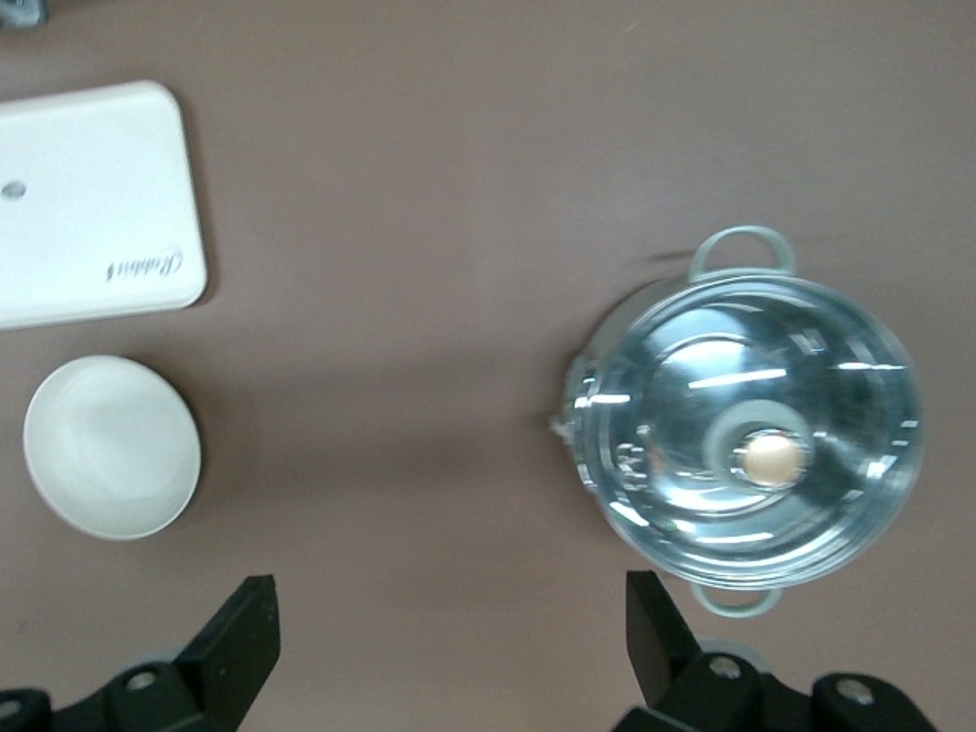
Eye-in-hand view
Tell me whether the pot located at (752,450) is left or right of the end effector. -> right
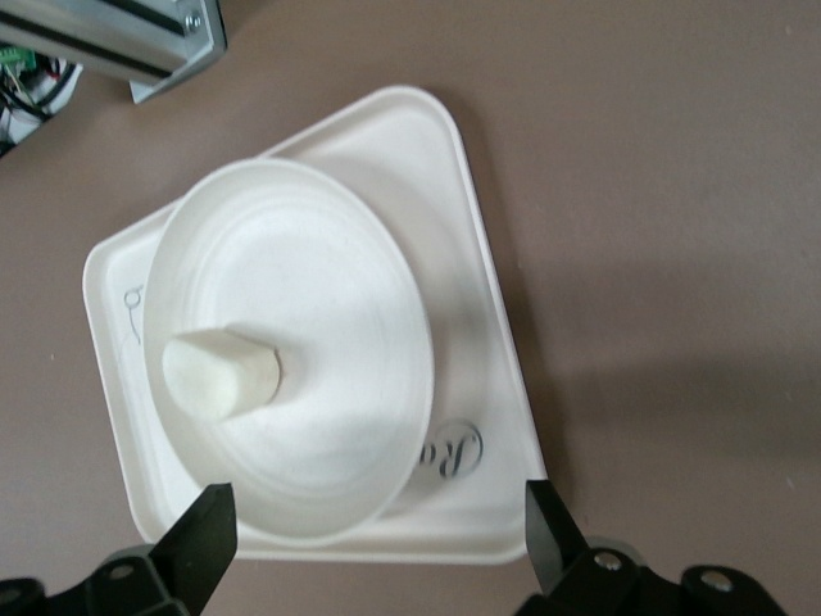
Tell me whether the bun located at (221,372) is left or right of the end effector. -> left
